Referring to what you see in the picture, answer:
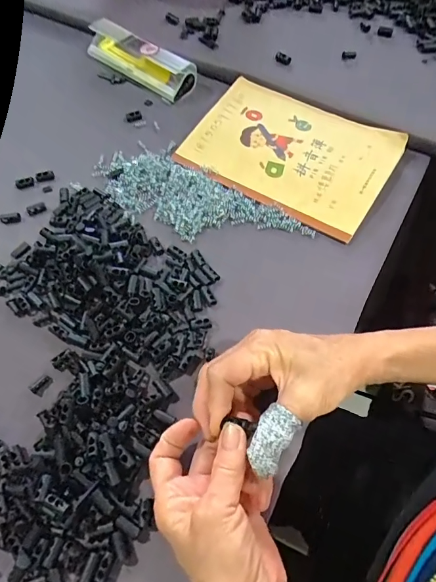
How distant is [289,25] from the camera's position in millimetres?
514

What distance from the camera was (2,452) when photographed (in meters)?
0.306

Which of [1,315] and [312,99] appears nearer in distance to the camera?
[1,315]

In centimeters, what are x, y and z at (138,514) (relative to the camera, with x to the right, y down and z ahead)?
(-5.5, 15.6, 27.9)

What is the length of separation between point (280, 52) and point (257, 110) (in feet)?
0.309

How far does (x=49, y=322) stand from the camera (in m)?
0.354

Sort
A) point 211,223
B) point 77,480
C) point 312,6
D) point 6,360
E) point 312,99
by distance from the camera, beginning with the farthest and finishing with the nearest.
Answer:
point 312,6 → point 312,99 → point 211,223 → point 6,360 → point 77,480

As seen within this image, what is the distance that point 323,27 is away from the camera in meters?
0.517

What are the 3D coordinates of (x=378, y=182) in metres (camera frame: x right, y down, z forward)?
(0.162, -0.109, 0.403)

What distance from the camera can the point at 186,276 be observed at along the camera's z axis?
1.189 ft

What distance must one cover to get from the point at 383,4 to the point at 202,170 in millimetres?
363

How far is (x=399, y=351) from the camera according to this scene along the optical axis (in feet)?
0.906

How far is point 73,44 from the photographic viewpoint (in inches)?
21.44

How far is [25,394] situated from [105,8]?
1.793 feet

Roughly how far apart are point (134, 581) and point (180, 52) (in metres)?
0.555

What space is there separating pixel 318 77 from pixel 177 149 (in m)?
0.202

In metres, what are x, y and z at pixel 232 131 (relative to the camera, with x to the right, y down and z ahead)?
(0.016, -0.178, 0.446)

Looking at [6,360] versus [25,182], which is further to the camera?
[25,182]

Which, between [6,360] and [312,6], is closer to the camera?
[6,360]

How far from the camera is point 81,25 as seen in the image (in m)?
0.562

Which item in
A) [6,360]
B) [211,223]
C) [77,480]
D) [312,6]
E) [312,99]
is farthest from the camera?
[312,6]

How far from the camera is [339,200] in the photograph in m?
0.397

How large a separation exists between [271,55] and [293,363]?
0.405 metres
